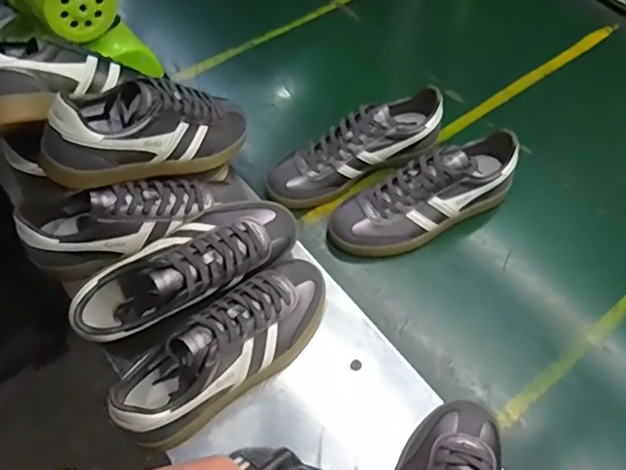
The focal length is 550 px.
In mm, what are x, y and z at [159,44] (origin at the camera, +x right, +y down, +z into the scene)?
(-471, -584, 1696)

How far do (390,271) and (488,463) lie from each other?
0.906ft

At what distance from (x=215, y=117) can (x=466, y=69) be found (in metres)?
0.864

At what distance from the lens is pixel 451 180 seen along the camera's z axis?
69.4 centimetres

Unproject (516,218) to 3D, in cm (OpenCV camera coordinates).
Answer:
(27.8, -2.3, 75.4)

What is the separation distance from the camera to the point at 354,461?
568mm

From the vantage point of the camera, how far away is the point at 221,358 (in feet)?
1.789

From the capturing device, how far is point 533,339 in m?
0.666

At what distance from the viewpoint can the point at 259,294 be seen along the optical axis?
599 mm

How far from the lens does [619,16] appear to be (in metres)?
1.024

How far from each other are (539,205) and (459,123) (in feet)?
0.611

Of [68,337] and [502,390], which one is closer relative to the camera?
[502,390]

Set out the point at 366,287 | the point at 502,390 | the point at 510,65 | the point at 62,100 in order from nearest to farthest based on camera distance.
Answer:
1. the point at 62,100
2. the point at 502,390
3. the point at 366,287
4. the point at 510,65

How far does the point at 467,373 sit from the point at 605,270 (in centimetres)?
23.5

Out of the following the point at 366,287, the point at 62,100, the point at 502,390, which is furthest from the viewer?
the point at 366,287

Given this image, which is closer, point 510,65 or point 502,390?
point 502,390

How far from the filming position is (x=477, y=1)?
4.118ft

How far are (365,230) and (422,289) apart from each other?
4.16 inches

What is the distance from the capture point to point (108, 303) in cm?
60.1

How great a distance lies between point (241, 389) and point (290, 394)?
56mm

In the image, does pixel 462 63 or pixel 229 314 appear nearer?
pixel 229 314

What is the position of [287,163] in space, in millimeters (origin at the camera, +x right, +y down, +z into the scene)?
(-36, -99, 758)

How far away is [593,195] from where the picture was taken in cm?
79.3
